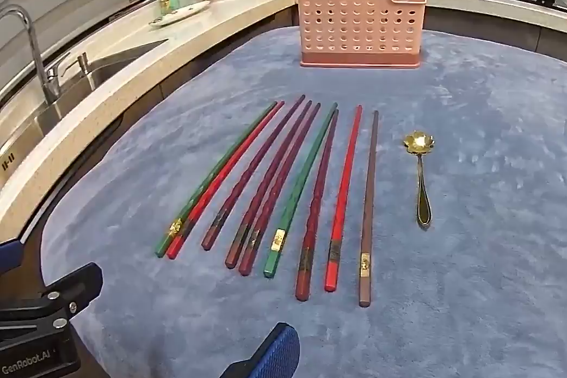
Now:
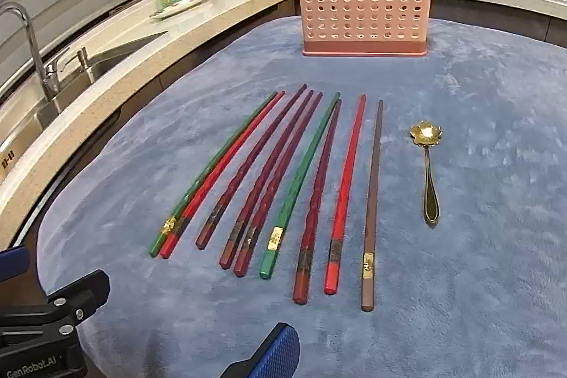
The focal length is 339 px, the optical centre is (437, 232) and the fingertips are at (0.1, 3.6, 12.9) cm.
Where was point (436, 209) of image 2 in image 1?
[428, 213]
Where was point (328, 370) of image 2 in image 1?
[327, 360]
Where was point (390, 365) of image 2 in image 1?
[384, 356]
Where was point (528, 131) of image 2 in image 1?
[516, 140]
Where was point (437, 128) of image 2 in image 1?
[429, 137]
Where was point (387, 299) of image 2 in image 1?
[382, 295]
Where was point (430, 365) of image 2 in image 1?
[421, 355]
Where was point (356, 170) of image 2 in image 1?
[353, 177]
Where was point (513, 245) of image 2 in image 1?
[499, 245]
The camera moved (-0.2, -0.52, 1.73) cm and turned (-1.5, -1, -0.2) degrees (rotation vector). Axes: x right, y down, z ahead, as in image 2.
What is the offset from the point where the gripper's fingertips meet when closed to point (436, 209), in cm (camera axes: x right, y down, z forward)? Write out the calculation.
Same point in image 1: (428, 213)
Lens distortion: small
With the camera's turn undone = (428, 213) rotated by (1.5, 1, 0.2) degrees = (434, 204)
Disparity in y = 204 - 209 = -5 px, too small to triangulate
Depth by eye: about 25.3 cm
Right of the camera = (x - centre x) * depth / focal length = (436 - 437) * 25.3 / 339 = -0.1 cm
Down from the camera = (y - centre y) * depth / focal length = (209 - 232) * 25.3 / 339 = -1.7 cm
From the fingertips = (right, down, depth) - fingertips = (-0.1, -1.7, 25.3) - (0.1, 3.6, 12.9) = (-0.2, -5.3, 12.4) cm
Would closing now pinch that exact spot? no
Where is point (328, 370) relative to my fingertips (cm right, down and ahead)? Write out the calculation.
Same point in image 1: (327, 360)
Lens distortion: significant, but it mostly cancels in the depth
With the camera's turn undone = (327, 360) rotated by (1.5, 1, 0.2) degrees = (334, 349)
Disparity in y = 349 - 370 = -21 px
Pixels from centre = 349 - 232 = 117 px
Depth = (focal length * move down - pixels from centre * move ahead) / disparity = (339 * (-0.52) - 117 * 1.73) / (-21) = (-176.28 - 202.41) / (-21) = -378.69 / (-21) = 18.0 cm
Right of the camera: about -6.4 cm
Down from the camera: about 8.1 cm
From the fingertips = (right, down, depth) - fingertips = (-6.4, 8.1, 18.0) - (0.1, 3.6, 12.9) = (-6.5, 4.5, 5.1) cm
Would closing now pinch that exact spot? no
